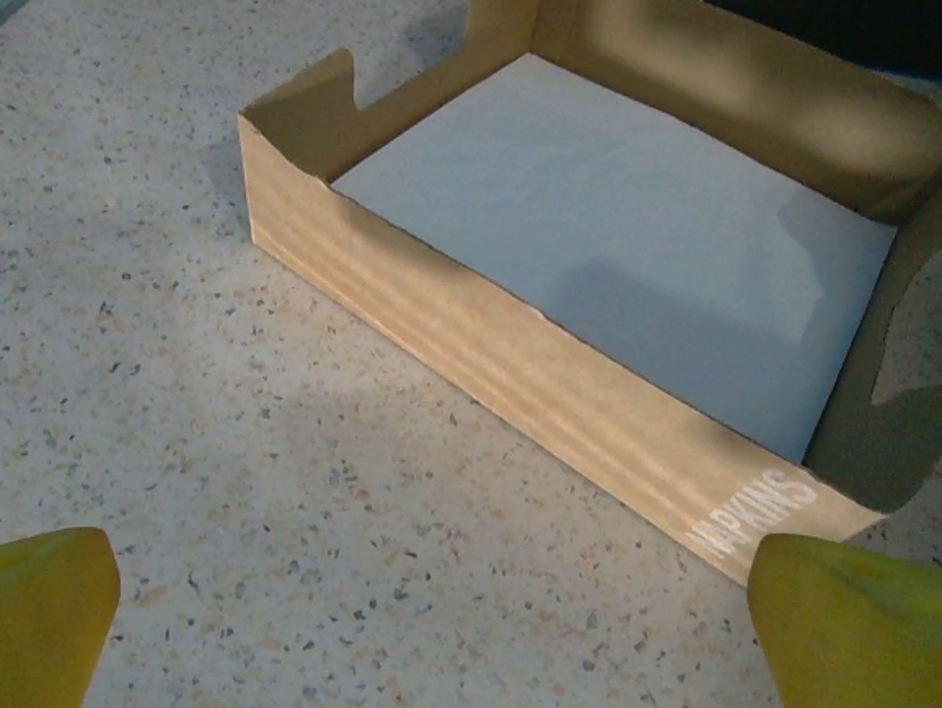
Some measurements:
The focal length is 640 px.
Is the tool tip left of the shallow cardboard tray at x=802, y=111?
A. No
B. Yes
B

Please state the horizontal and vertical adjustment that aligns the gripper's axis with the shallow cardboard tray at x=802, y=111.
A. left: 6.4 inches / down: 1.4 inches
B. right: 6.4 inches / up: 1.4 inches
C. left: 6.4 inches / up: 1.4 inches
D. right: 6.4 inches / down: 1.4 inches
B

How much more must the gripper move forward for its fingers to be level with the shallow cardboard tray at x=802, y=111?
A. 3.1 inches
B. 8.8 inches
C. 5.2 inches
B

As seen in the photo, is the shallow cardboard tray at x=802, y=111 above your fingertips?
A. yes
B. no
A

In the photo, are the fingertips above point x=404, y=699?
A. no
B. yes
B

